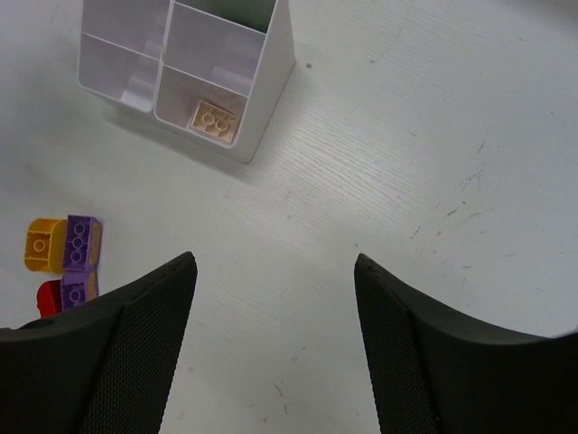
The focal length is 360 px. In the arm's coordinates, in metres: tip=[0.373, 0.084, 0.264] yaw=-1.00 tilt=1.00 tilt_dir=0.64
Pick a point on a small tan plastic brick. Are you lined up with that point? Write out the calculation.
Small tan plastic brick: at (213, 121)
Spot straight below the gripper: (308, 261)
Offset right in the picture ≈ -0.104 m
Offset up in the picture ≈ 0.155 m
Picture right, in the arm's axes = (cos(yaw), sin(yaw)) = (cos(-1.00), sin(-1.00)) = (0.540, -0.841)
Picture up, in the arm's axes = (-sin(yaw), cos(yaw)) = (0.841, 0.540)
Move = offset right × picture right + offset up × picture up = -0.104 × (0.540, -0.841) + 0.155 × (0.841, 0.540) = (0.074, 0.171) m
Target = tip + move = (0.373, 0.084) + (0.074, 0.171) = (0.447, 0.255) m
Distance to move = √(0.074² + 0.171²) = 0.186 m
Lined up (within 0.02 m)? 0.186 ≥ 0.02, so no
